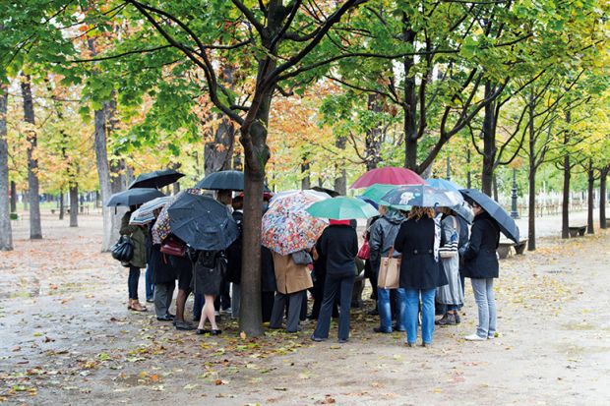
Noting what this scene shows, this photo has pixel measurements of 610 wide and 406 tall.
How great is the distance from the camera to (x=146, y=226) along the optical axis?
35.7 feet

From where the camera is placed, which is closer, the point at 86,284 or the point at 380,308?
the point at 380,308

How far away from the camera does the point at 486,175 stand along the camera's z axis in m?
18.2

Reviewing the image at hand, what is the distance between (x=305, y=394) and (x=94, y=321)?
5332mm

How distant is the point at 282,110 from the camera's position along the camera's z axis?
20.5 m

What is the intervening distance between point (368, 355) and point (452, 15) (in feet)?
21.2

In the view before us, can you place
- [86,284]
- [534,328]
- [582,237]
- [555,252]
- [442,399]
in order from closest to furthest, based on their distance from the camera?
[442,399] → [534,328] → [86,284] → [555,252] → [582,237]

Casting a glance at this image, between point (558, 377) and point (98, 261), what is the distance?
1575 centimetres

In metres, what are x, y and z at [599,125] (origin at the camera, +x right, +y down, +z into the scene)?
(10.43, -2.75, 22.78)

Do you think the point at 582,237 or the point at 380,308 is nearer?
the point at 380,308

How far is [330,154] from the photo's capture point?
23.7 metres

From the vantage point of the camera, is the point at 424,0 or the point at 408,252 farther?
the point at 424,0

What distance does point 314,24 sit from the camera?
11.7 m

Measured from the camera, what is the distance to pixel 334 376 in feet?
23.0

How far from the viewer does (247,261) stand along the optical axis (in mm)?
9180

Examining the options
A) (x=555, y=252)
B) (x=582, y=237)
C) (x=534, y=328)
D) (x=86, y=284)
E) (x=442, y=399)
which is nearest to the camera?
(x=442, y=399)

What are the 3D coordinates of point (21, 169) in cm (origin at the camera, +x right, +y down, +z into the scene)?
(-1821, -215, 4128)

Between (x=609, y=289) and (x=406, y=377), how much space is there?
8.29 meters

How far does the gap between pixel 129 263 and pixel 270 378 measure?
4.81 m

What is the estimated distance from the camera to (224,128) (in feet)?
52.0

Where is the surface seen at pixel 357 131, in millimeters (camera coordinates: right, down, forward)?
(1501, -2048, 18344)

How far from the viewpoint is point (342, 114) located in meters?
15.1

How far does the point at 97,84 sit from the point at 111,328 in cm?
385
